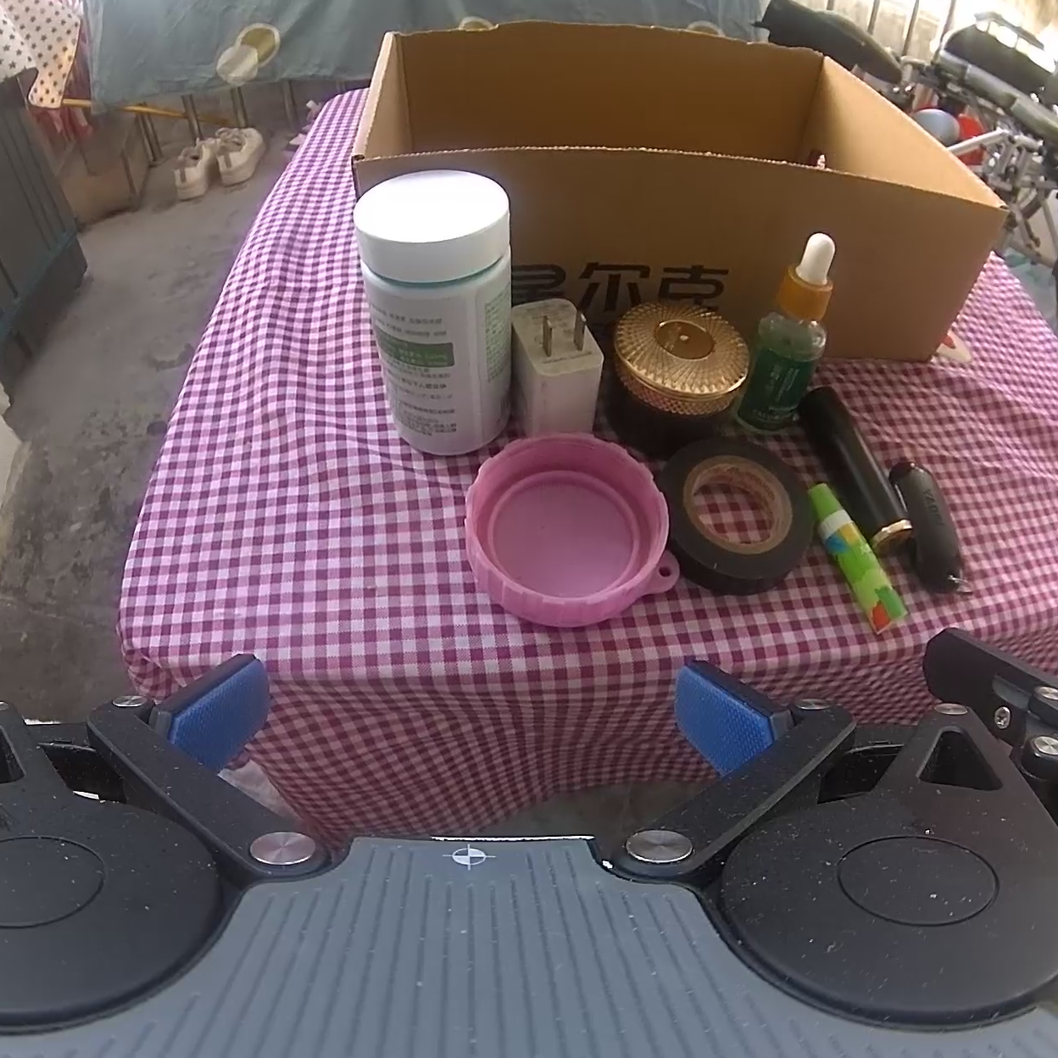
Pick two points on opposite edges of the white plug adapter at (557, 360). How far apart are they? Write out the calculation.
Real span: about 5.4 cm
Edge pixels: (556, 298), (559, 432)
Span in pixels = sqrt((559 - 556)^2 + (432 - 298)^2) = 134 px
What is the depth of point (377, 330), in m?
0.214
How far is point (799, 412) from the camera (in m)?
0.255
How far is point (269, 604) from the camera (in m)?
0.230
